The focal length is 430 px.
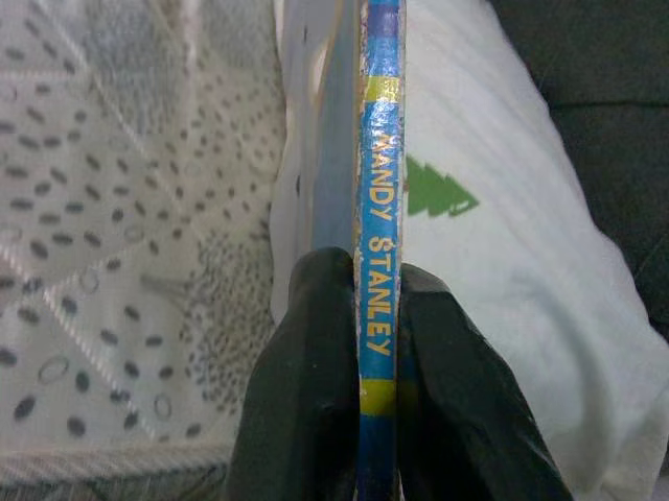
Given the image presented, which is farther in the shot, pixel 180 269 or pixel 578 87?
pixel 578 87

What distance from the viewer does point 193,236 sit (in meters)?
0.257

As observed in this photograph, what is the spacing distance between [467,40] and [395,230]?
1.061 ft

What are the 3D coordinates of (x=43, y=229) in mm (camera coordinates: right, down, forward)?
(-134, -9, 192)

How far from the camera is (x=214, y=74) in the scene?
13.46 inches

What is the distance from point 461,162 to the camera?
26.8 centimetres

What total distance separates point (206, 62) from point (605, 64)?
0.452 meters

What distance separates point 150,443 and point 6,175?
0.136 metres

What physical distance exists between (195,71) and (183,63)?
0.011 m

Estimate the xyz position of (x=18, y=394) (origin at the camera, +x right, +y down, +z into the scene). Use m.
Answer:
(-0.122, 0.056, 0.162)

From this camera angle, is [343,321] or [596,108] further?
[596,108]

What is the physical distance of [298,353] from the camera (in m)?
0.063

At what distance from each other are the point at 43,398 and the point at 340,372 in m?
0.163

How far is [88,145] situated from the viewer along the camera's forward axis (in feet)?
0.744

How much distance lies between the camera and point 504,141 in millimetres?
289

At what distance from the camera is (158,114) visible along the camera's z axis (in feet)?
0.909

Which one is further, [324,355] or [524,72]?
[524,72]

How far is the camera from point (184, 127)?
290mm

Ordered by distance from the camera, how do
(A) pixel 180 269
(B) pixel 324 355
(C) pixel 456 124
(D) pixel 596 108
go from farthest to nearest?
(D) pixel 596 108 → (C) pixel 456 124 → (A) pixel 180 269 → (B) pixel 324 355

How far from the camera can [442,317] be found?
0.229ft

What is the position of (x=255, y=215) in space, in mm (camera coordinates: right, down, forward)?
(-60, -24, 308)

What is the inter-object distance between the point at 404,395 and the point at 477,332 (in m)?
0.016

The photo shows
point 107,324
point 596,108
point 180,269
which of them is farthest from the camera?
point 596,108
